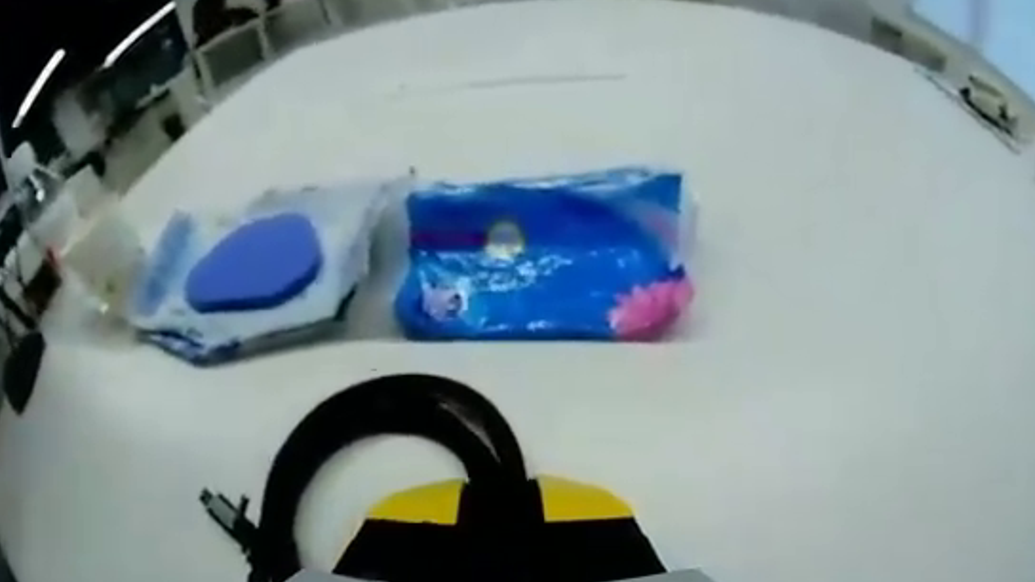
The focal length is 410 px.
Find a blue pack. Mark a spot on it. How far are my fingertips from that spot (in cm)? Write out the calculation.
Where the fingertips would meet: at (521, 464), depth ≈ 12.8 cm
Blue pack: at (550, 257), depth ≈ 18.1 cm
Ahead = object depth - fingertip depth = 18.1 - 12.8 = 5.3 cm
Right of the fingertips ≈ 1.7 cm
Down from the fingertips ≈ -7.4 cm
Straight-line distance = √(ahead² + right² + down²) = √(5.3² + 1.7² + (-7.4)²) = 9.3 cm
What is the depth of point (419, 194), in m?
0.175
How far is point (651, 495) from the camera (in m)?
0.117
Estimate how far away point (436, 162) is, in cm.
27.1
